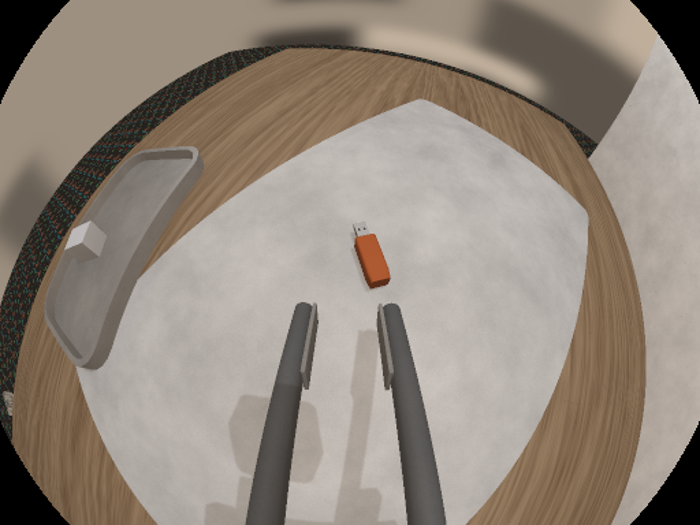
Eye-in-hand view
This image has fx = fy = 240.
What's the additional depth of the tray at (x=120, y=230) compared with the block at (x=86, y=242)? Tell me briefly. 33 mm behind.
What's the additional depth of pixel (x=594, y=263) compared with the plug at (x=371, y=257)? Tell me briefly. 22 mm behind.
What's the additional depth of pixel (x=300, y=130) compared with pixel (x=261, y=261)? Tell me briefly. 75 mm behind.
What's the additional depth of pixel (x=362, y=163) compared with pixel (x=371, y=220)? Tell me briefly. 30 mm behind.
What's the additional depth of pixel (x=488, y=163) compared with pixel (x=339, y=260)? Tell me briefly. 63 mm behind.
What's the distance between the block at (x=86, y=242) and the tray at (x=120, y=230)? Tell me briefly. Best guess: 41 mm.
